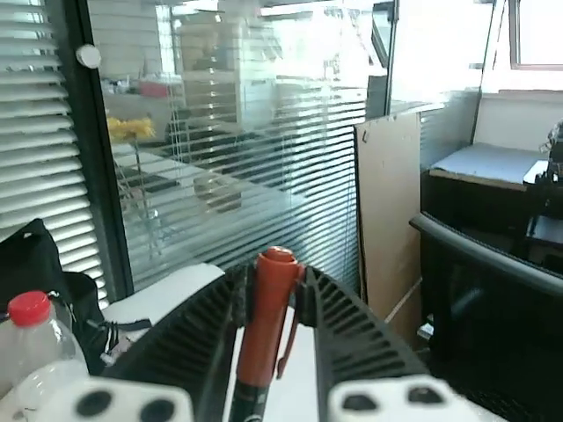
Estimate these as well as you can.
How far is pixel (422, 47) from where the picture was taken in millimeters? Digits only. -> 1328
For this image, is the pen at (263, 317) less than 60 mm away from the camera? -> No
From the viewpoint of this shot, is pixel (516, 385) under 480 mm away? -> No
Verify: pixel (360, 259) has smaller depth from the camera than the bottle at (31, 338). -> No
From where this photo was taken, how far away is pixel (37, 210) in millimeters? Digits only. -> 608
